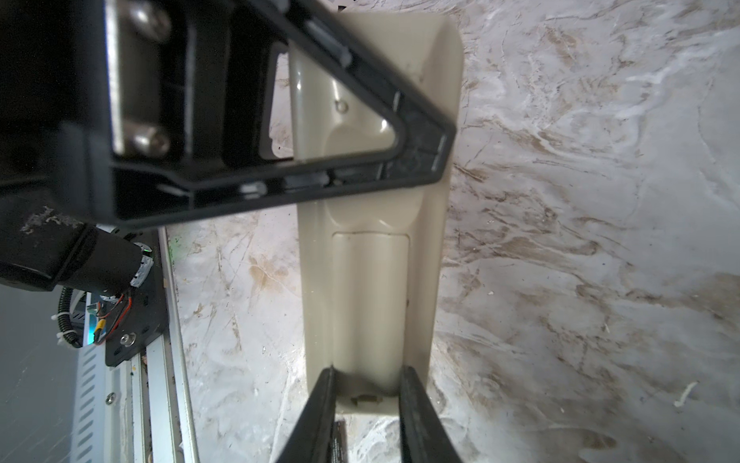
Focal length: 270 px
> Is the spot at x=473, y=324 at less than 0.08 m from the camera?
nope
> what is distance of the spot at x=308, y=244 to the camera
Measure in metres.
Somewhere near 0.087 m.
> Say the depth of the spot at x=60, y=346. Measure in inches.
12.6 in from the camera.
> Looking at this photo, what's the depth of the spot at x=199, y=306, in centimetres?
28.9 cm from the camera.
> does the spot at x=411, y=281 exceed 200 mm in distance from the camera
nope
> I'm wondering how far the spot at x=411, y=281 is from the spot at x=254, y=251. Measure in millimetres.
256 mm or so.
